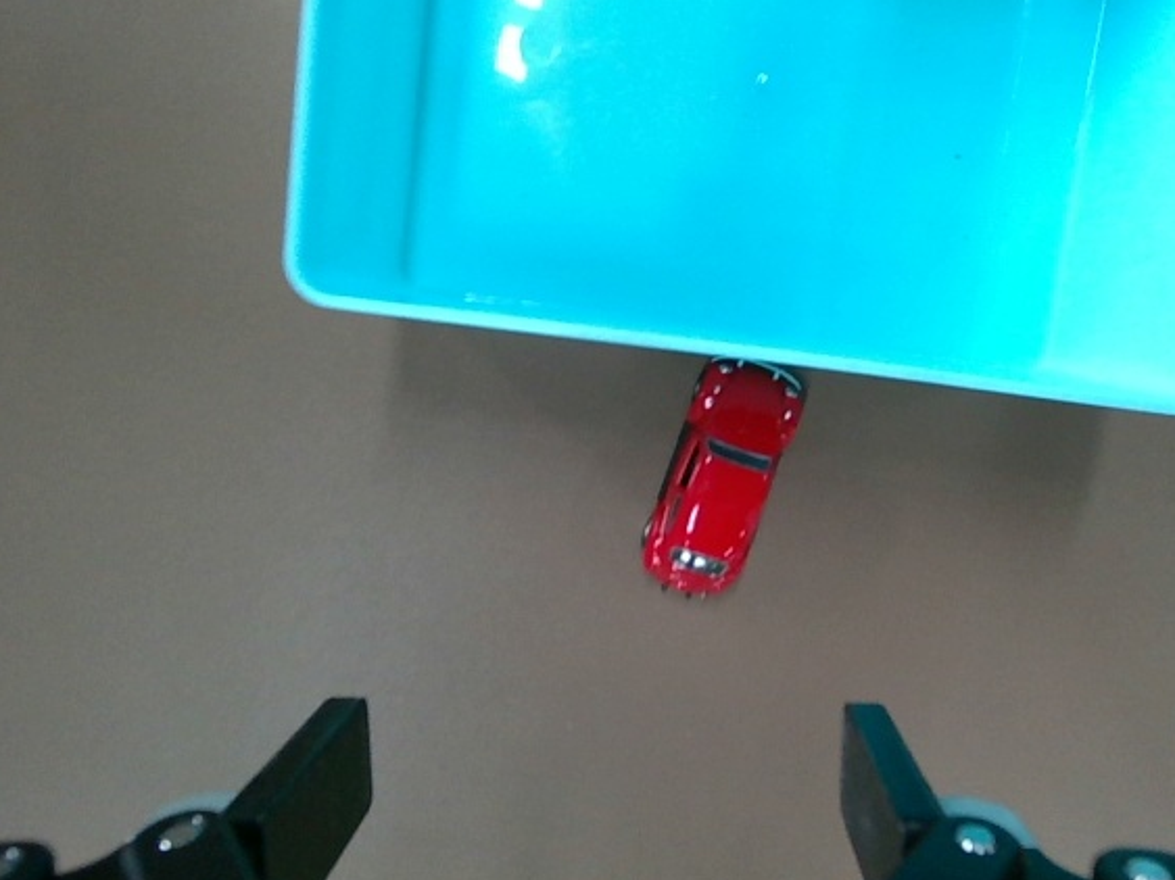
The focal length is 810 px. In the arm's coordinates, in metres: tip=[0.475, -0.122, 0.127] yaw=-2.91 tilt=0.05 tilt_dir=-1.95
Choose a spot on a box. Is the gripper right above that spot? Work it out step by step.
Box: at (789, 132)
Going straight down, the gripper lands at: (626, 523)
Gap right in the image: about 0.074 m
Gap up in the image: about 0.171 m
Image right, in the arm's axes = (cos(yaw), sin(yaw)) = (cos(-2.91), sin(-2.91)) = (-0.973, -0.230)
Image up, in the arm's axes = (-sin(yaw), cos(yaw)) = (0.230, -0.973)
Move = gap right * image right + gap up * image up = 0.074 * (-0.973, -0.230) + 0.171 * (0.230, -0.973) = (-0.033, -0.183) m
New position = tip + move = (0.475, -0.122) + (-0.033, -0.183) = (0.442, -0.305) m
Length of the move = sqrt((-0.033)^2 + (-0.183)^2) = 0.186 m
Lined up (within 0.02 m)? 0.186 >= 0.02, so no
